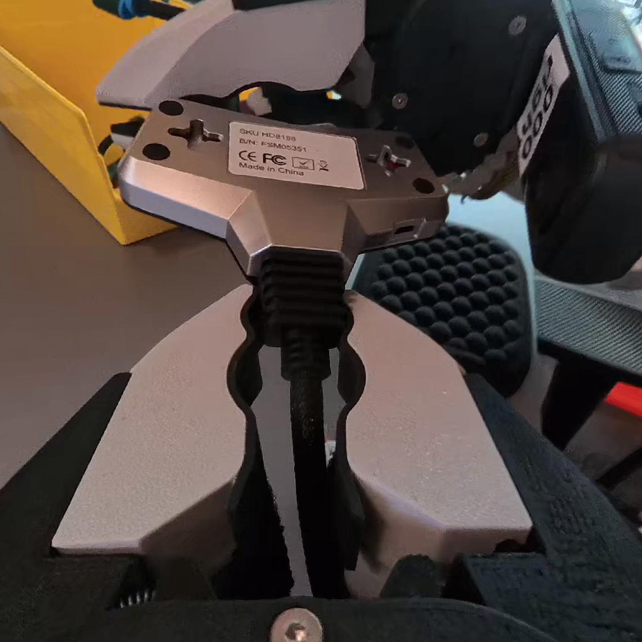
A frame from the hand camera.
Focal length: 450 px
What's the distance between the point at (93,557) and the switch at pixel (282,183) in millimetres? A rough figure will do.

It comes to 103 mm.

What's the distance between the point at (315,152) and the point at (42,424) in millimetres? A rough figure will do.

It comes to 196 mm.

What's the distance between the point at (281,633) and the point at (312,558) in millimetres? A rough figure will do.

It comes to 50 mm.

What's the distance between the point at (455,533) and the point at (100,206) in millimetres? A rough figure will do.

It comes to 335 mm.

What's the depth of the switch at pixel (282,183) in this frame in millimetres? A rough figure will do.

Maybe 130 mm.

